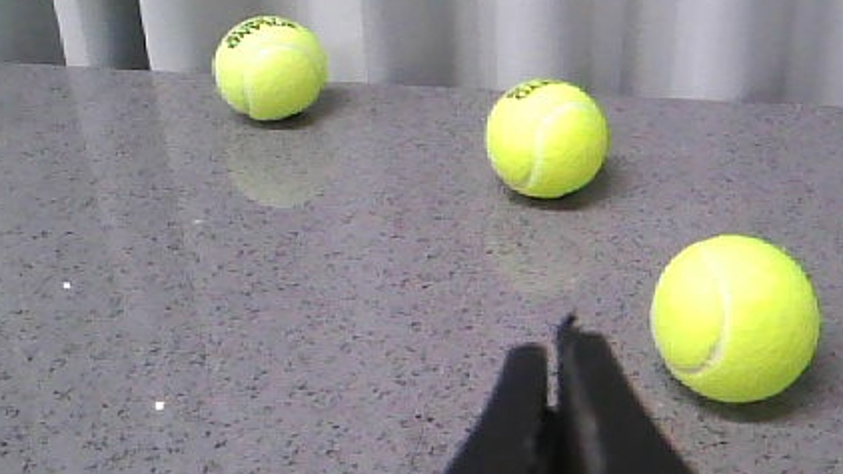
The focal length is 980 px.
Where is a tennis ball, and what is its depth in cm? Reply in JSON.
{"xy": [736, 305], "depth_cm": 37.5}
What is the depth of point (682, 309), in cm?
38.7
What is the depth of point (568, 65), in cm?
70.3
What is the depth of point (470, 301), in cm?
46.5
